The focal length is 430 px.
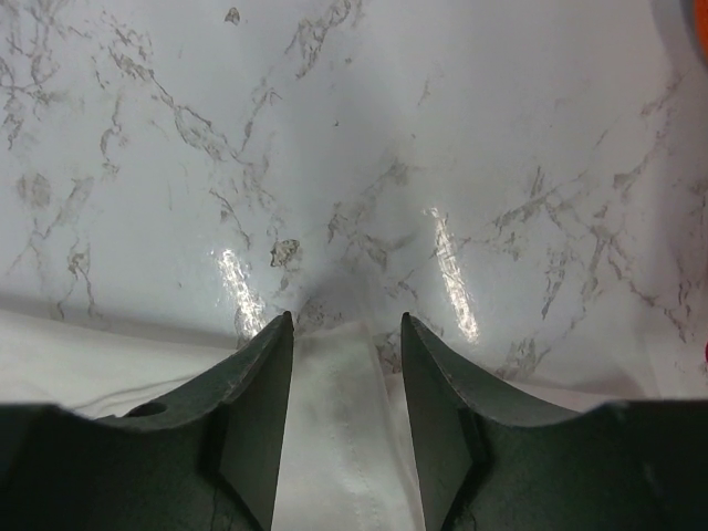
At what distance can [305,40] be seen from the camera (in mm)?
146

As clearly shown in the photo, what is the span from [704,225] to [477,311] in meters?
0.084

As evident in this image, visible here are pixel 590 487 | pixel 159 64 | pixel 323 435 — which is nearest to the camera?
pixel 590 487

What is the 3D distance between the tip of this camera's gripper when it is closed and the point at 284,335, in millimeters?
26

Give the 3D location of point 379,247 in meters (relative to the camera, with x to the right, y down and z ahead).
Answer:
(0.010, -0.007, 0.157)

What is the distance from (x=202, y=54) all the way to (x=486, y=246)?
0.392 feet

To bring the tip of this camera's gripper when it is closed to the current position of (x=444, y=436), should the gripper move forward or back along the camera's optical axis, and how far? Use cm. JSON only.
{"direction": "back", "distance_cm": 6.7}

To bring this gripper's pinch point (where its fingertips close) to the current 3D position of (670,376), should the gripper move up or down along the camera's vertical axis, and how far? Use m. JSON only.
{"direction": "down", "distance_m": 0.021}

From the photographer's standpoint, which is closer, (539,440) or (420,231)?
(539,440)

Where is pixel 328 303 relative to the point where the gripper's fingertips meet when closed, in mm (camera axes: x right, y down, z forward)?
(-7, -7, 13)

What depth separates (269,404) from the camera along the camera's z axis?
104mm

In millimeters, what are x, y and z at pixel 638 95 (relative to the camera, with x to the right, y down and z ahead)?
(97, -57, 144)

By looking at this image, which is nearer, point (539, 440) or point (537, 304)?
point (539, 440)

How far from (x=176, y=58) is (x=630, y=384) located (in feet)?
0.667

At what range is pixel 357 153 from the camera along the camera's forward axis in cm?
15.2

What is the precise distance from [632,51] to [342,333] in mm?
138

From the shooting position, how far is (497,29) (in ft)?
0.467

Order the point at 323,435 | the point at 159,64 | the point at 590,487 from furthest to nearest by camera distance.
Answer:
1. the point at 323,435
2. the point at 159,64
3. the point at 590,487

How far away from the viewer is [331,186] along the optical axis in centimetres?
15.4

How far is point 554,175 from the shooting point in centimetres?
15.0

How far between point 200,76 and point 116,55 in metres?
0.030

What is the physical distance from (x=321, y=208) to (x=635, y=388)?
0.447 feet

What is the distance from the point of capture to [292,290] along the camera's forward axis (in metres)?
0.161

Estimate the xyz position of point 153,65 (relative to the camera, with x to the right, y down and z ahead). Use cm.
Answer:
(-6.9, -7.0, 14.9)

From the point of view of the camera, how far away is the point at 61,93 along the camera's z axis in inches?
6.00

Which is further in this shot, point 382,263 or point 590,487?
point 382,263

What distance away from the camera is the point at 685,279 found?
154 millimetres
